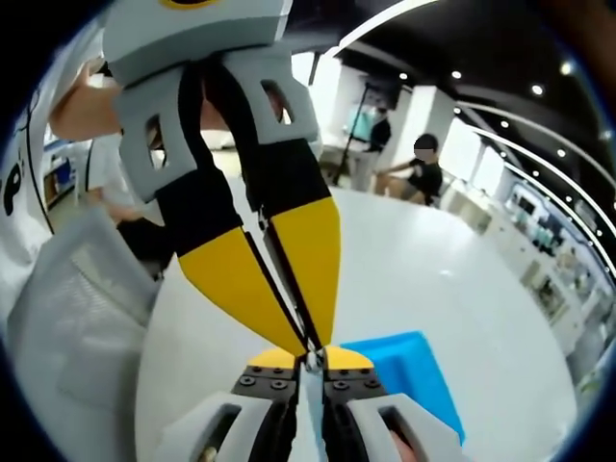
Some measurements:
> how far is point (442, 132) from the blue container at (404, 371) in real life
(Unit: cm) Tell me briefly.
Around 432.6 cm.
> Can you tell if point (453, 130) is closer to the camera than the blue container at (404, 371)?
no
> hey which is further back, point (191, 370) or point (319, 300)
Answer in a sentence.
Point (191, 370) is further away.
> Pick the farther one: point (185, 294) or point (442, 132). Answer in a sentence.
That would be point (442, 132).
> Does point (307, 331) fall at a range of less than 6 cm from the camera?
no
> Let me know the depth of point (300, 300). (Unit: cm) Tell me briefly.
Somewhere near 6.9 cm.
